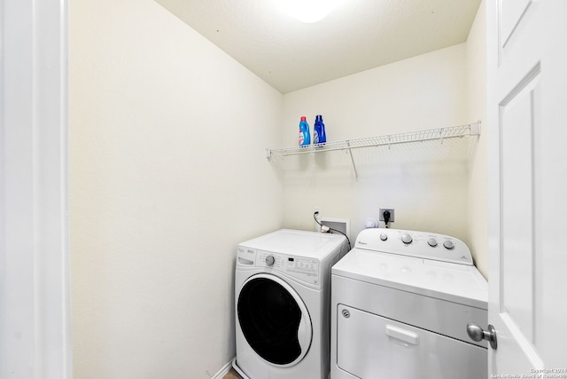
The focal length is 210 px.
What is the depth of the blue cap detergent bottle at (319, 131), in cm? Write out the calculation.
Edge pixels: (319, 114), (319, 145)
Physical span ~ 28.4 cm
Span in pixels = 145 - 114 = 31 px
Depth = focal length * physical span / span in pixels = 210 * 28.4 / 31 = 192.4 cm
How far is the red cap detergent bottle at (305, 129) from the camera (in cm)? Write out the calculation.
Edge pixels: (304, 116), (304, 146)
Physical span ~ 28.7 cm
Span in pixels = 146 - 116 = 30 px
Depth = focal length * physical span / span in pixels = 210 * 28.7 / 30 = 200.9 cm
